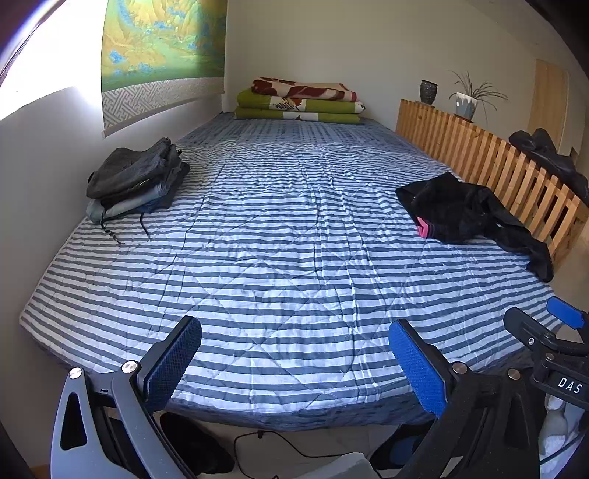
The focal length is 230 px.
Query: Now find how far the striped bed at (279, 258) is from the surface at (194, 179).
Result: about 465 mm
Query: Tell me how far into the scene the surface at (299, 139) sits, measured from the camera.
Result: about 1032 mm
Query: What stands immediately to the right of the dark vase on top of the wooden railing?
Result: It is a potted plant with long, thin leaves.
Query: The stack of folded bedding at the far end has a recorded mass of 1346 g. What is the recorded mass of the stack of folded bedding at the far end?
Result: 1346 g
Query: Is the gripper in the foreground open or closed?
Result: The gripper is open.
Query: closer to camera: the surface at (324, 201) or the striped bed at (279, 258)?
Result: the striped bed at (279, 258)
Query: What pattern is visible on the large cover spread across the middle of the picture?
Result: The cover has a pattern of blue and white stripes.
